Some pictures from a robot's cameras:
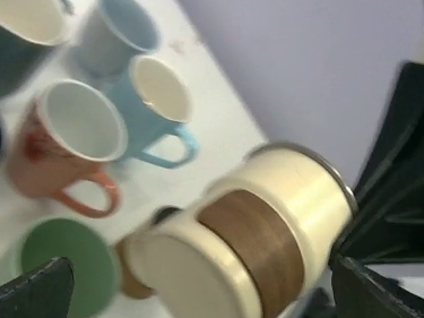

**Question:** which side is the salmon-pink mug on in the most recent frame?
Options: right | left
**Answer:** left

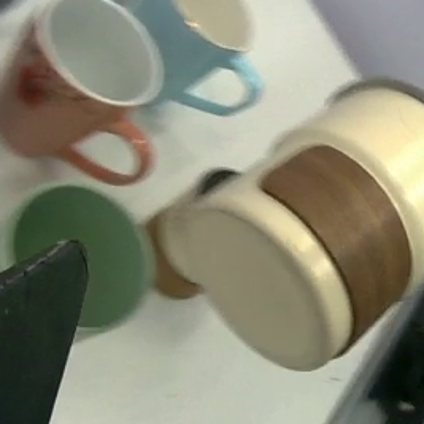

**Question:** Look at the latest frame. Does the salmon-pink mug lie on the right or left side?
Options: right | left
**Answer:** left

